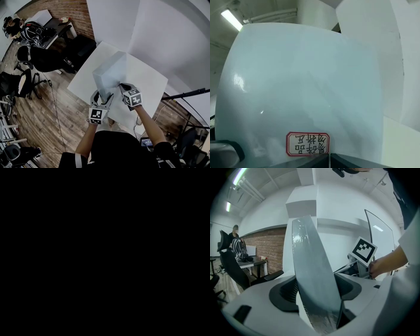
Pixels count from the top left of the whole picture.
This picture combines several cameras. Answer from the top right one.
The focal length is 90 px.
| depth order the spot at pixel (407, 127) vs the spot at pixel (354, 30) - farther | The spot at pixel (354, 30). |
| Euclidean distance the spot at pixel (400, 100) to the spot at pixel (407, 127) | 4.9 inches. |
| range the spot at pixel (405, 152) to the spot at pixel (354, 30) | 24.4 inches. |
| camera-to-spot at pixel (400, 49) distance | 9.6 inches. |
| deeper of the spot at pixel (405, 152) and the spot at pixel (400, 100) | The spot at pixel (400, 100). |
| the spot at pixel (416, 108) / the spot at pixel (400, 49) distance | 10.8 inches. |
| the spot at pixel (416, 108) range from camera | 9.4 inches. |
